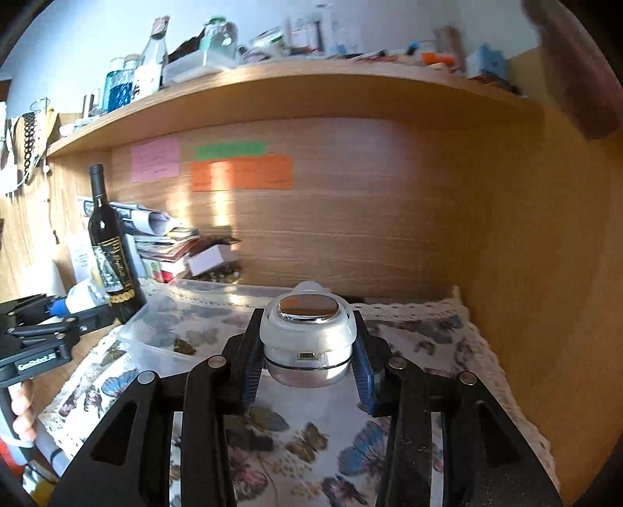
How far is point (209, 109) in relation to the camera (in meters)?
0.26

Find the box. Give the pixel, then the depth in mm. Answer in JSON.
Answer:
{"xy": [164, 332], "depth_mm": 330}

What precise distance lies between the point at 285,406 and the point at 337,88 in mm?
348

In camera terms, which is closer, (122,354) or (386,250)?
(122,354)

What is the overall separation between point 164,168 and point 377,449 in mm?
589

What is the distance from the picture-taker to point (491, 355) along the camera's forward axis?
0.770ft

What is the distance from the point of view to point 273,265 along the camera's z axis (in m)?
0.48

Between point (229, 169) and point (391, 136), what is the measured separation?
298 mm

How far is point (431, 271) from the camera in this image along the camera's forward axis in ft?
1.42

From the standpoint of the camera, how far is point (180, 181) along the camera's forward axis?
432mm

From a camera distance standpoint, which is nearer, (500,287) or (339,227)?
(500,287)

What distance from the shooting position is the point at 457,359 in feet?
0.92

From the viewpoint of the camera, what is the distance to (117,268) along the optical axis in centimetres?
31.5

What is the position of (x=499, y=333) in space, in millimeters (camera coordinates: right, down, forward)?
(255, 98, 228)

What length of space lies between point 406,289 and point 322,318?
415 millimetres

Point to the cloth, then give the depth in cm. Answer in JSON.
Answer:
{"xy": [413, 335], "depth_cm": 33.9}

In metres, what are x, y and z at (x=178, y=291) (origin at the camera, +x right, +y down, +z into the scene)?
(-0.233, 0.060, 0.393)

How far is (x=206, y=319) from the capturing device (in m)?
0.38

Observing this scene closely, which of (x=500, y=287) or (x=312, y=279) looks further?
(x=312, y=279)
